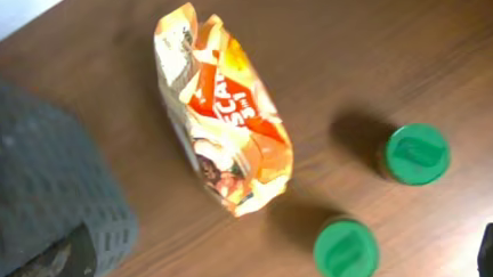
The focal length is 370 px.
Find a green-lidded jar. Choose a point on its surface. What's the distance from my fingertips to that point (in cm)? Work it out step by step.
Where the fingertips would meet: at (290, 244), depth ≈ 9.5 cm
Green-lidded jar: at (346, 245), depth ≈ 37.5 cm
Forward = object depth - fingertip depth = 37.5 - 9.5 = 28.0 cm
Right of the fingertips ≈ 5.6 cm
Down from the fingertips ≈ 10.5 cm
Distance = √(forward² + right² + down²) = √(28.0² + 5.6² + 10.5²) = 30.4 cm
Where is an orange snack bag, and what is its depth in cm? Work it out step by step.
Position in the image: (211, 65)
Opposite edges: (171, 12), (266, 202)
Size in pixels = √((266 - 171)² + (202 - 12)²) = 212 px
True size ≈ 20.2 cm
Depth = focal length × true size / size in pixels = 370 × 20.2 / 212 = 35.3 cm
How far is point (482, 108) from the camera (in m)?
0.47
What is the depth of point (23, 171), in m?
0.30
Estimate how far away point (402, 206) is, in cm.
45.8
